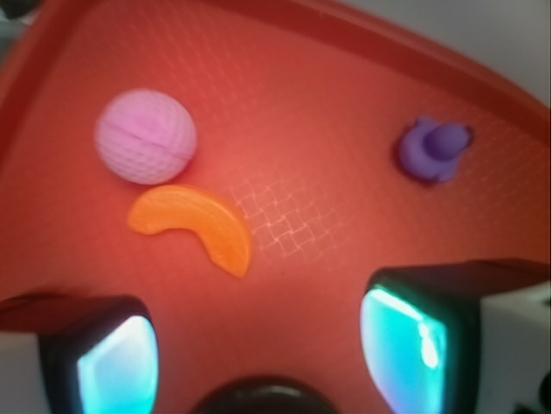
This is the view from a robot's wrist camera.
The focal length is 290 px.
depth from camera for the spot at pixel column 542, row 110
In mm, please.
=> about 160 mm
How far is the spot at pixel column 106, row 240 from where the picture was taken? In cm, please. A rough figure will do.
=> about 13 cm
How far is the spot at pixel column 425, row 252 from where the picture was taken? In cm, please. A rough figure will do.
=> about 15 cm
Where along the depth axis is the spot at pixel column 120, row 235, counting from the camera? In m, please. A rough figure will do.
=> about 0.13 m
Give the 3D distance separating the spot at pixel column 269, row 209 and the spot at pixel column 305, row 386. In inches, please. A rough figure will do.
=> about 3 in
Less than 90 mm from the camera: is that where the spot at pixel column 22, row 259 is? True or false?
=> false
